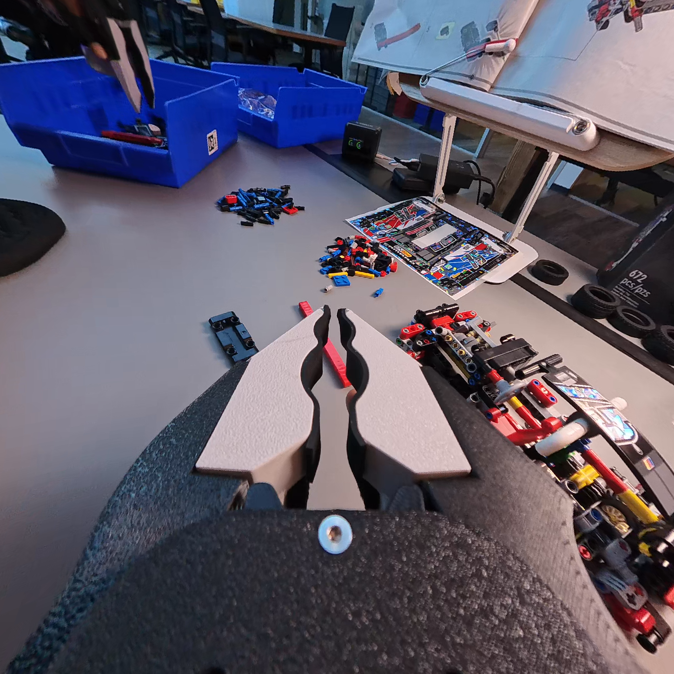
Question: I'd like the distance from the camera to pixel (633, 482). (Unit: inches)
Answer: About 8.2 inches.

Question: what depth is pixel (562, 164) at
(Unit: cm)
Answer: About 282.7 centimeters.

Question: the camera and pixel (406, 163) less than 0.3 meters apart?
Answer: Nope.

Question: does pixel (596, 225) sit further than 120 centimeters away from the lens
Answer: Yep.

